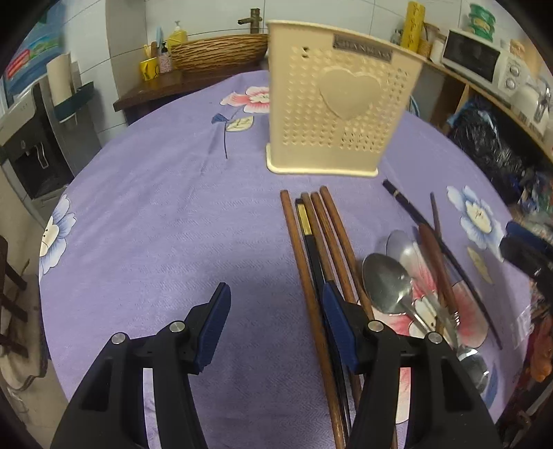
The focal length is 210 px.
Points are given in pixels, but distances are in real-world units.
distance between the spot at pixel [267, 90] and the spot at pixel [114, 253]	16.9 inches
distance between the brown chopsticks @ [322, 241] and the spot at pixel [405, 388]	5.4 inches
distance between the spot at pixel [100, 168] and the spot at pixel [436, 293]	17.2 inches
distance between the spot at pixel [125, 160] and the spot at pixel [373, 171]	13.1 inches
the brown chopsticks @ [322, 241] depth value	6.6 inches
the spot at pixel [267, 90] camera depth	15.4 inches
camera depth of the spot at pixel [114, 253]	6.0 inches
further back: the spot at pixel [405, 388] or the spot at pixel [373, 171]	The spot at pixel [373, 171]
